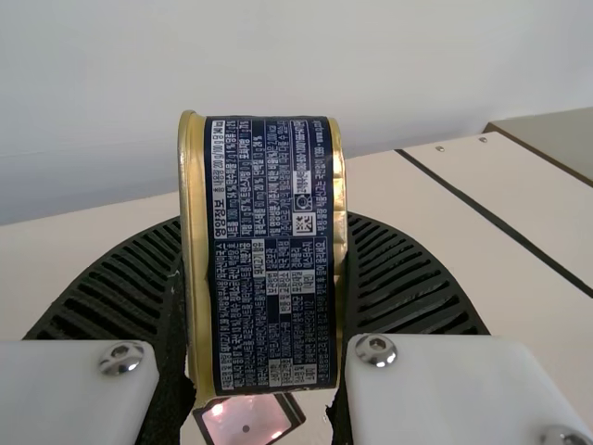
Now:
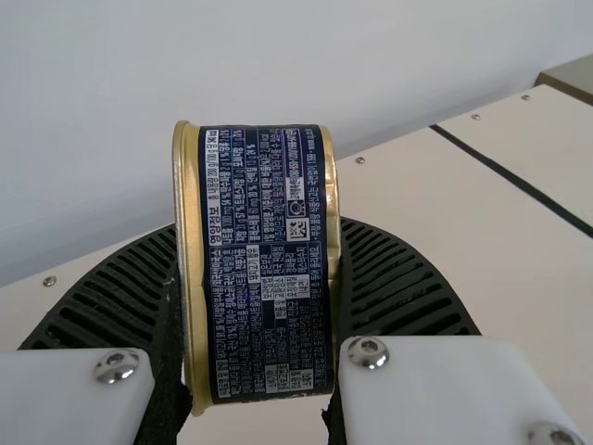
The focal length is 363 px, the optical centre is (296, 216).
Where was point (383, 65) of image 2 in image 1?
[357, 67]
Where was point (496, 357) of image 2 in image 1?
on the gripper
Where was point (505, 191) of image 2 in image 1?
[479, 227]
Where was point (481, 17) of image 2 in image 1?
[457, 42]
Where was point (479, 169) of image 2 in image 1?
[450, 200]
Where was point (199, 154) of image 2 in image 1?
moved
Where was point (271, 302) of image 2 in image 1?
moved
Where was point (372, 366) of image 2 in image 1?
on the gripper
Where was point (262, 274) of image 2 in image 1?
moved
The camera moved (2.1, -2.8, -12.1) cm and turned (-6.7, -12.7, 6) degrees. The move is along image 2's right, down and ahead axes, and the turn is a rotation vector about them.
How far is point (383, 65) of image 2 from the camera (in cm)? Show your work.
In image 1: (357, 67)
Lens distortion: small
With the camera's turn undone = (357, 67) rotated by (6.7, 12.7, -6) degrees = (430, -8)
Parallax in y = -8 - 65 = -73 px
Pixels from centre = -8 - 216 = -224 px
Depth = (focal length · move down - pixels from centre · move ahead) / parallax = (363 · (-2.8) - (-224) · (-12.1)) / (-73) = (-1016.4 - 2710.4) / (-73) = -3726.8 / (-73) = 51.1 cm
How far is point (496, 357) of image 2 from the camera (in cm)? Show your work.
In image 1: it moves with the camera, so can't triangulate
Estimated depth ≈ 6.6 cm
